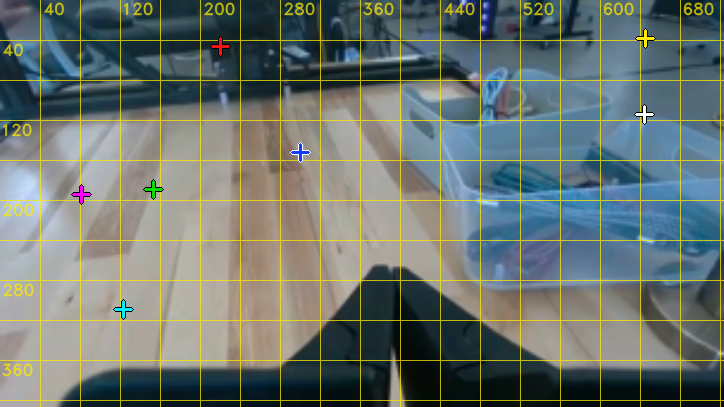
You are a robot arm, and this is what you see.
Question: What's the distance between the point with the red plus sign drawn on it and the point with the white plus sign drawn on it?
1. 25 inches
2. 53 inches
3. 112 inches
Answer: 3

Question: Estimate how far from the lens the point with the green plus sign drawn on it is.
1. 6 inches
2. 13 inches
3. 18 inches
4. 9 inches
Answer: 3

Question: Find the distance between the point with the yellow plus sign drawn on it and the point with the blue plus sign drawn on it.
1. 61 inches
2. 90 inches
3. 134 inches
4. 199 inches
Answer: 4

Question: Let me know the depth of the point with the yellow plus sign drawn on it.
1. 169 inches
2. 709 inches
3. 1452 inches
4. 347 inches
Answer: 1

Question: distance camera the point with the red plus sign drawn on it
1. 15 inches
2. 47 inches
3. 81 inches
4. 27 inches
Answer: 4

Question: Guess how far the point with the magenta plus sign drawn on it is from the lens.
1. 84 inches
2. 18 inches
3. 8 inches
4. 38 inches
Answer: 2

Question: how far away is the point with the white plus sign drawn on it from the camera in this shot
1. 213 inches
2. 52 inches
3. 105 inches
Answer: 3

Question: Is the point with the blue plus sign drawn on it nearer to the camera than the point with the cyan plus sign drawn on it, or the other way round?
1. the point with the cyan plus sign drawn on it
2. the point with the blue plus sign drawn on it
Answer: 1

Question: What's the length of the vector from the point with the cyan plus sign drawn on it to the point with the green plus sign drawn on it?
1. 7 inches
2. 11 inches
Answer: 1

